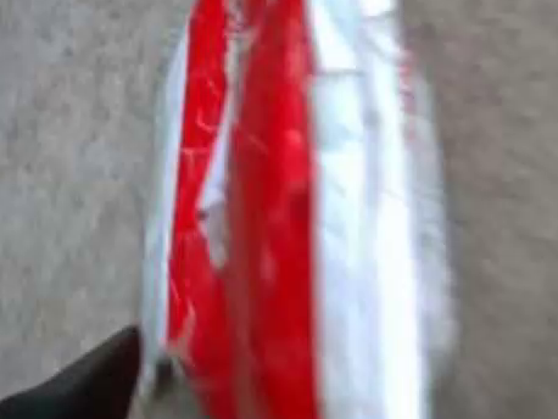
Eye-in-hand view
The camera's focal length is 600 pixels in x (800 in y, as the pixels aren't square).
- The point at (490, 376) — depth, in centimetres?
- That's 13.6 centimeters.
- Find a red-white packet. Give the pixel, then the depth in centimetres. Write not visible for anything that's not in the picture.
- (302, 317), 8.8 centimeters
